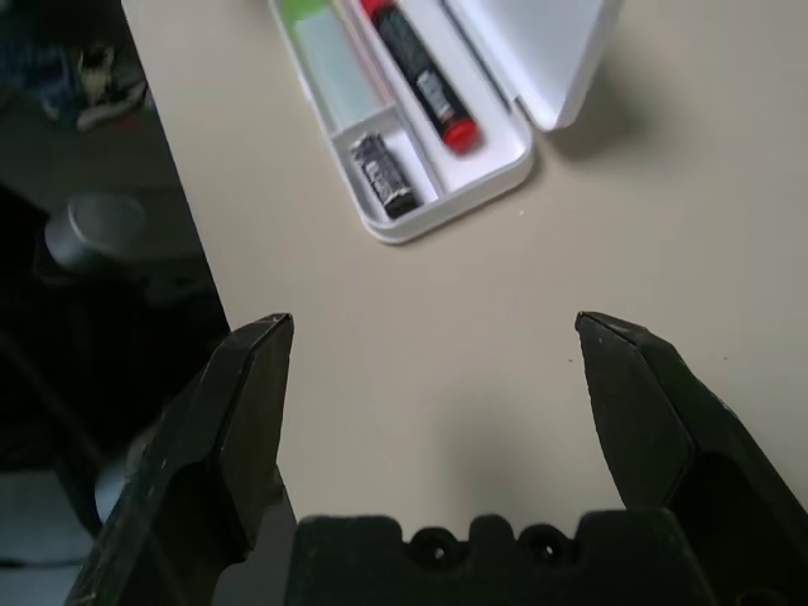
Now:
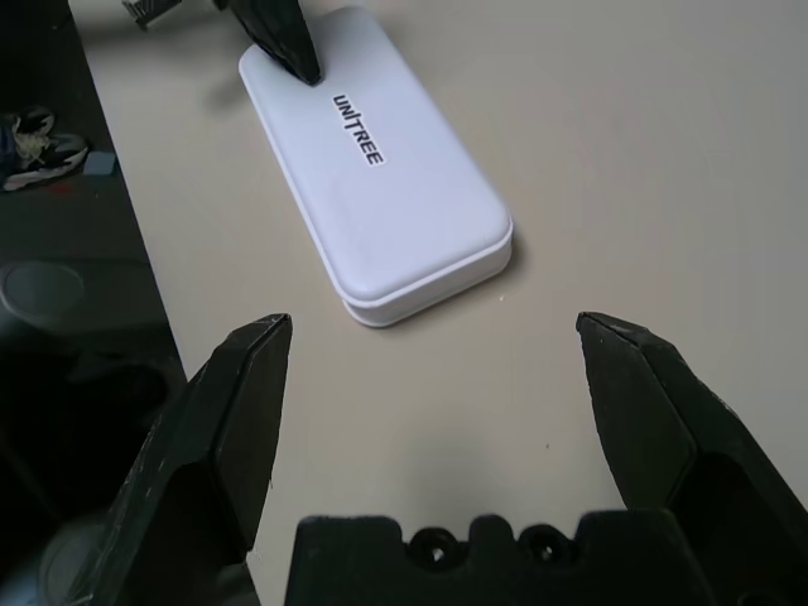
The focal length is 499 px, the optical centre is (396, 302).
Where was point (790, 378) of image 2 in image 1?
out of view
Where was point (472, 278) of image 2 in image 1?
[491, 192]
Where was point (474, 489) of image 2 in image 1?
[484, 396]
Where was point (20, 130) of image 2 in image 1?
[85, 65]
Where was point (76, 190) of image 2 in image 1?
[140, 123]
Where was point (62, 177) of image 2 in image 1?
[126, 111]
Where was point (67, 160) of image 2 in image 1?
[129, 92]
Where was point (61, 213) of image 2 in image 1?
[128, 147]
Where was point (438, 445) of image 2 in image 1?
[452, 355]
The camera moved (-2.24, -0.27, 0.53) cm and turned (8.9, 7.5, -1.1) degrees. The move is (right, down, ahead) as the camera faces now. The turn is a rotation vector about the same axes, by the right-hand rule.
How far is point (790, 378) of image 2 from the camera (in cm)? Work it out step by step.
Match in image 1: out of view, so can't triangulate
Depth by eye ≈ 20.2 cm
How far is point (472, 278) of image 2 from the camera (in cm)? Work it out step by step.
Match in image 1: (491, 192)
Lens distortion: small
With the camera's turn undone = (491, 192) rotated by (-8.9, -7.5, 1.1) degrees = (424, 274)
Parallax in x = 424 - 472 = -48 px
Pixels from centre = 424 - 396 = 28 px
Depth = (focal length × move right - pixels from centre × move ahead) / parallax = (499 × (-2.24) - 28 × 0.53) / (-48) = (-1117.76 - 14.84) / (-48) = -1132.6 / (-48) = 23.6 cm
